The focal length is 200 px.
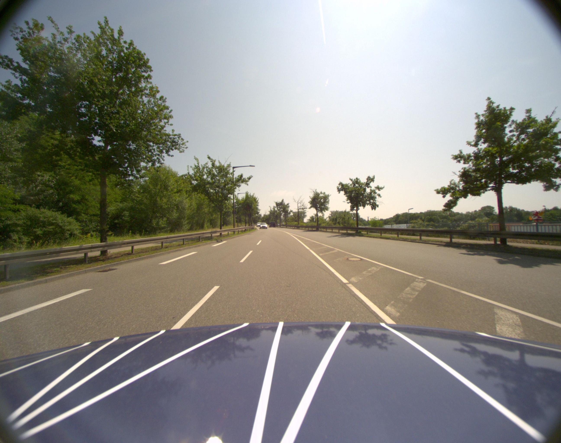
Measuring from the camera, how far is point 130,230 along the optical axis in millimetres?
18833

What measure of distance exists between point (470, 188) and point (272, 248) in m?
11.1

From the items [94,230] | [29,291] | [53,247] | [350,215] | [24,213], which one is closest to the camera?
[29,291]

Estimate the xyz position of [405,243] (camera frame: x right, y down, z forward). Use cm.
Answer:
(820, 128, 1308)

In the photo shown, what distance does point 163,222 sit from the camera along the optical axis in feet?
62.8

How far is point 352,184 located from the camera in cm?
2165

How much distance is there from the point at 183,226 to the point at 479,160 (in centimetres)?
2573

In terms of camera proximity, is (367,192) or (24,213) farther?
(367,192)

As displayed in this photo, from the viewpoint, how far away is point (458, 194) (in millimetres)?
10448

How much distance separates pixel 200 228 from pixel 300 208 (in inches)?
948

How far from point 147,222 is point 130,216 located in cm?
175

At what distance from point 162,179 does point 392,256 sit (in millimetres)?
22229

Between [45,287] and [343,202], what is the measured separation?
22.1 m

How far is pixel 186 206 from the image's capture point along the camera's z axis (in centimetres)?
2280

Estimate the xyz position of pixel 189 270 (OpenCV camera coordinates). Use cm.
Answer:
(-343, 172, 734)

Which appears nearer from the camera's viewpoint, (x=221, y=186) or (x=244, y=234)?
(x=221, y=186)

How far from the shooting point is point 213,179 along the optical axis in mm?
19668

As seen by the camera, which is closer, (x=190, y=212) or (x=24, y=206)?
(x=24, y=206)

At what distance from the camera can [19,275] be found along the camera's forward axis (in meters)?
6.51

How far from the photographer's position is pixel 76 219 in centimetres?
1553

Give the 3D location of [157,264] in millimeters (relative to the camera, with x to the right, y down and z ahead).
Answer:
(-5378, 1774, 8518)

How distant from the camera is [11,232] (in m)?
10.7

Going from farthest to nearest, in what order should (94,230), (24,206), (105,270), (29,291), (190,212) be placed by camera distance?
(190,212)
(94,230)
(24,206)
(105,270)
(29,291)
